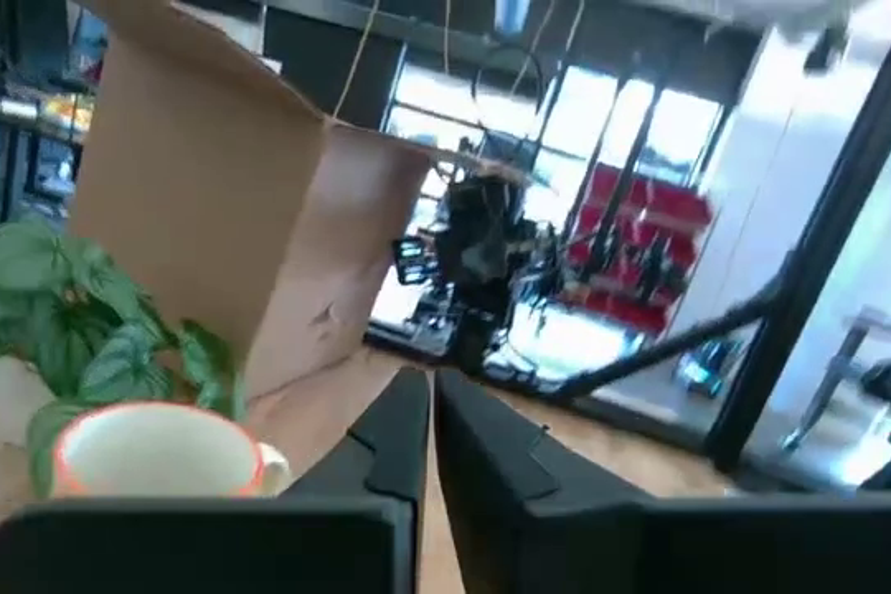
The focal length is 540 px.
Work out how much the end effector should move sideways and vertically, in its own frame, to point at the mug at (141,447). Left: 132 millimeters and down: 103 millimeters
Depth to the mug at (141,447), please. 264 millimeters
